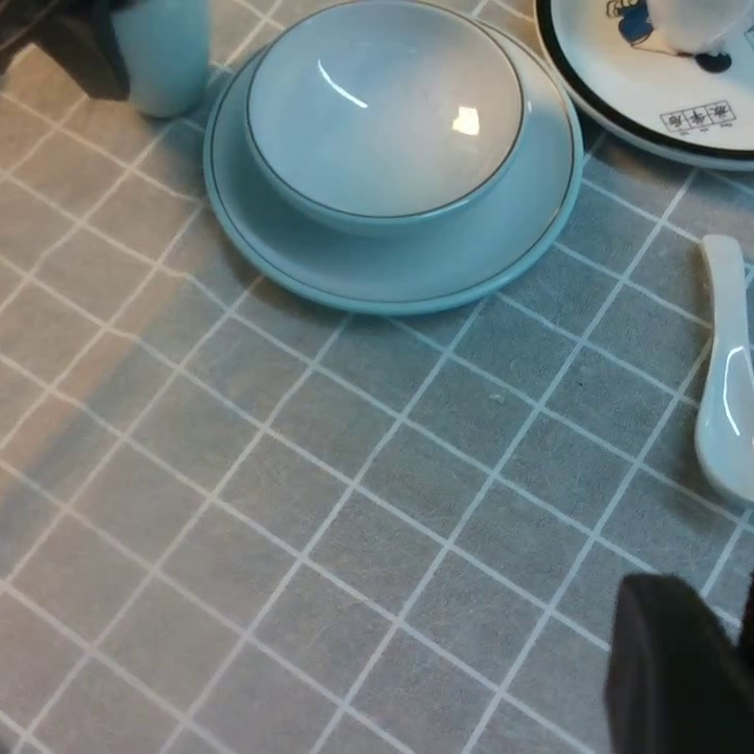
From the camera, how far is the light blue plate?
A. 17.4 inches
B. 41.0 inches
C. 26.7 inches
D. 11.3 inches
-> A.
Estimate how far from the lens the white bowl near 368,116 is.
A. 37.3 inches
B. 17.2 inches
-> B.
